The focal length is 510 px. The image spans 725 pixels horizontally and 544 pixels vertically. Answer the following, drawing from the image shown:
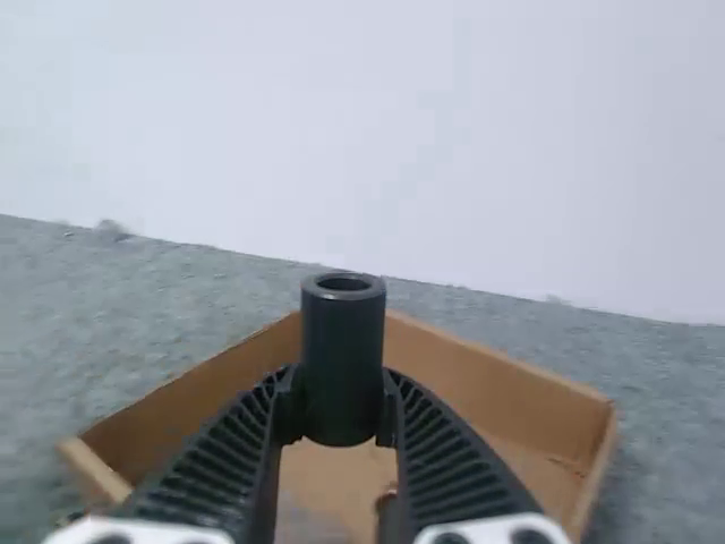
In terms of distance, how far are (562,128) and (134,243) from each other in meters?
0.379

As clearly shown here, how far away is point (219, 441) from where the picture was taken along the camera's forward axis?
3.71 inches

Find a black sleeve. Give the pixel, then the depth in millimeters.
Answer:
(342,341), 109 millimeters

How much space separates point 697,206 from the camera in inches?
13.53

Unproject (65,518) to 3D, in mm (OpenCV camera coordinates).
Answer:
(-128, 102, 211)

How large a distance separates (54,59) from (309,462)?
1.301 ft

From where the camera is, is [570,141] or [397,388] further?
[570,141]

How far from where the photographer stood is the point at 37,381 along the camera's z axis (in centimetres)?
29.1

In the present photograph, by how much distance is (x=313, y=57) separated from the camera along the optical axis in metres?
0.368

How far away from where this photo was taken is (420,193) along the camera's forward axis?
39.0cm

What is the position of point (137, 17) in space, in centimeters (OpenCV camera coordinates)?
(-17.9, -19.3, 38.8)

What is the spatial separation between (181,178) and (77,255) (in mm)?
115

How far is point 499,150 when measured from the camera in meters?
0.362

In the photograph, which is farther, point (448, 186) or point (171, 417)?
point (448, 186)

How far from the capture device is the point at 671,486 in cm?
24.0

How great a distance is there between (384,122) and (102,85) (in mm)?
239

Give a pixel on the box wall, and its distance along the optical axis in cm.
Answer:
(504, 380), 25.7 cm

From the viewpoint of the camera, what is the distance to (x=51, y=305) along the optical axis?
0.369 metres

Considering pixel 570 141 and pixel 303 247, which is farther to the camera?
pixel 303 247
